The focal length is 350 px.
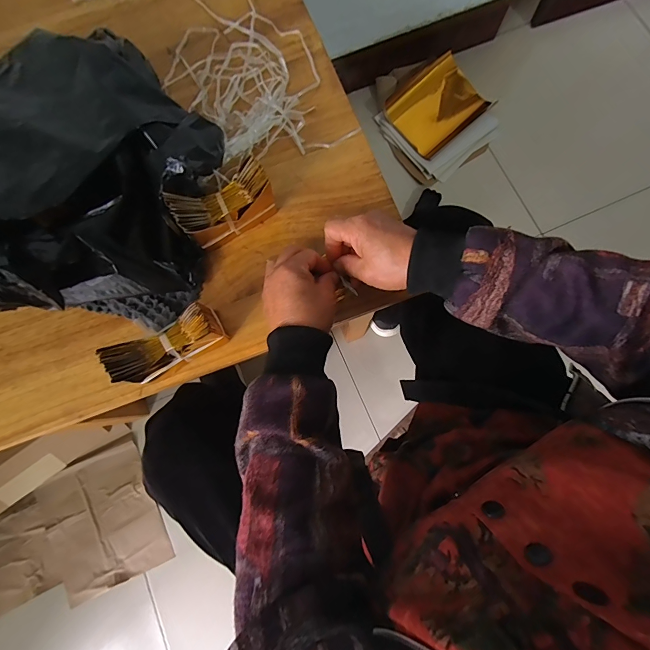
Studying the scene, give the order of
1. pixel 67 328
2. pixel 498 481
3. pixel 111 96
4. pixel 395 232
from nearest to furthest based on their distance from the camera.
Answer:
pixel 498 481 → pixel 395 232 → pixel 111 96 → pixel 67 328

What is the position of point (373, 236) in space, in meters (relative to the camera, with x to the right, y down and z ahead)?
(0.043, -0.080, 0.319)

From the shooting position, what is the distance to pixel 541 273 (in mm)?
280

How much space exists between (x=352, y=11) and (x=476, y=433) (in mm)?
936

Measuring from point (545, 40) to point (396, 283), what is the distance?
3.978ft

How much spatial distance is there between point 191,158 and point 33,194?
172mm

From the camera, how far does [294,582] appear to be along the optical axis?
228 mm

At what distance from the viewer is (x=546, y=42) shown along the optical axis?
3.423 ft

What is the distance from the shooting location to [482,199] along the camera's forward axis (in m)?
0.942

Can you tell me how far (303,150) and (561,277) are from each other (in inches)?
12.76

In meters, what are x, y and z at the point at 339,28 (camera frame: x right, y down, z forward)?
(0.034, -0.689, 0.822)

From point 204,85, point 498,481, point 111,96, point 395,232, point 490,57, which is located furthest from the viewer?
point 490,57

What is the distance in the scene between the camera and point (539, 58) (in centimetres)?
107.2

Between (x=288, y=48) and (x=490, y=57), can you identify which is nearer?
(x=288, y=48)

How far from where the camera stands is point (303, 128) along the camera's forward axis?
1.464 ft

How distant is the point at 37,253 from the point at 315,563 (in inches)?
14.96

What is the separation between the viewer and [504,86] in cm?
106.8

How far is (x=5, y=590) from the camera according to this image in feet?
2.525

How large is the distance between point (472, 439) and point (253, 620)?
23.3 centimetres

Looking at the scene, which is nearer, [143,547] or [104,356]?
[104,356]

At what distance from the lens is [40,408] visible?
1.296ft

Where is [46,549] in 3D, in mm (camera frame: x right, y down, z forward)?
(-611, 492, 776)
